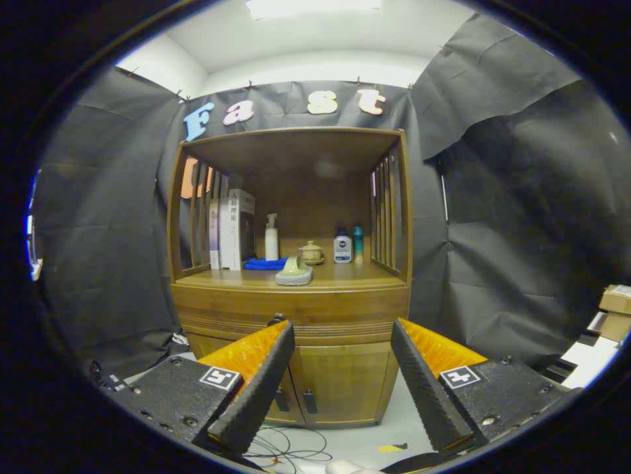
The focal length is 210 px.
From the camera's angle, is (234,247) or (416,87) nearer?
(234,247)

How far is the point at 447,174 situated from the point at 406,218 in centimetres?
84.3

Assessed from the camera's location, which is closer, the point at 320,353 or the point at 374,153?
the point at 320,353

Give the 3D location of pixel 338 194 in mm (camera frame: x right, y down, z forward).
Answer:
(83, -179, 762)

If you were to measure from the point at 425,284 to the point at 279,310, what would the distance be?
0.85m

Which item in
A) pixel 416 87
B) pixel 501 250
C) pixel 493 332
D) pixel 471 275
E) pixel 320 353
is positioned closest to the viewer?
pixel 320 353

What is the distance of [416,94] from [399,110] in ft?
0.64

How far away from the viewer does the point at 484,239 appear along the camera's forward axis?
71.9 cm

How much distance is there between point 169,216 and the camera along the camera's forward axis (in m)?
0.42

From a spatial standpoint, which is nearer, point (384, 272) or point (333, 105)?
point (384, 272)

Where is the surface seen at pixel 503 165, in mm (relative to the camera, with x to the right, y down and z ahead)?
(765, -356, 565)

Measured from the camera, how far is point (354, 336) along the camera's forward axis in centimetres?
39.8

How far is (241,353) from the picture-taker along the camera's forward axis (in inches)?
3.74

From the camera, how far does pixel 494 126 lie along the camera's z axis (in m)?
0.52

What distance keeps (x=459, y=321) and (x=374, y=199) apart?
758mm

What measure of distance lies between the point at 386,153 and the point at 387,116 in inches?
34.49

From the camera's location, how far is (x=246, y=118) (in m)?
1.12

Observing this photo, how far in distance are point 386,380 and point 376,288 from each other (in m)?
0.31

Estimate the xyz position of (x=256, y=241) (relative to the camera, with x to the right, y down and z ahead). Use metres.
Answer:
(-0.223, 0.018, 0.771)

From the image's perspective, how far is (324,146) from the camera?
50.3cm

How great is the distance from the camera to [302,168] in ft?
2.27

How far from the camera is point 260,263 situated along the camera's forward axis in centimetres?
62.3

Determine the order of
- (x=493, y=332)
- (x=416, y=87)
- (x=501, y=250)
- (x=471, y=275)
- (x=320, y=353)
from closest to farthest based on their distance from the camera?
1. (x=320, y=353)
2. (x=493, y=332)
3. (x=501, y=250)
4. (x=471, y=275)
5. (x=416, y=87)
